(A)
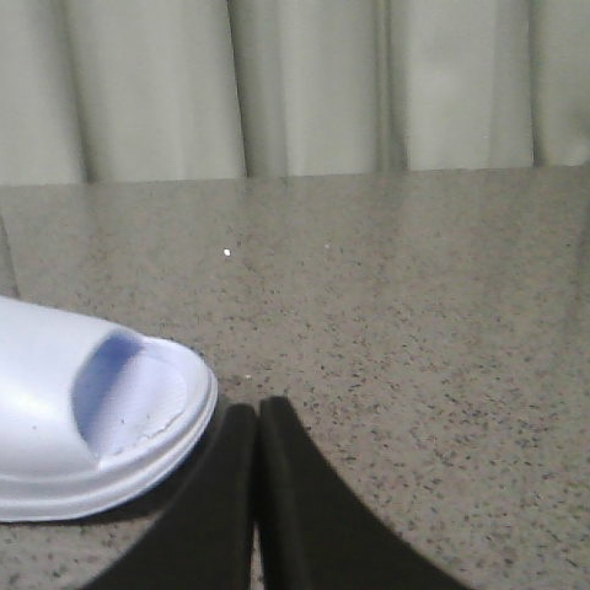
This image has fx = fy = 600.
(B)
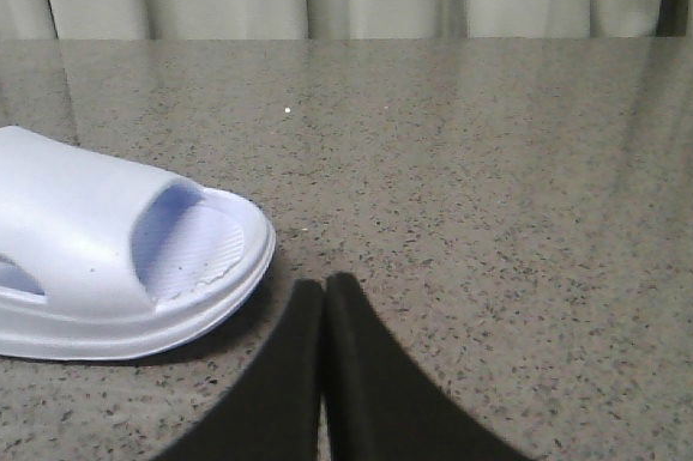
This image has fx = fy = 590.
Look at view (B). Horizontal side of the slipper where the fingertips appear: right
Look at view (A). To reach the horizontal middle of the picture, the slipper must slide right.
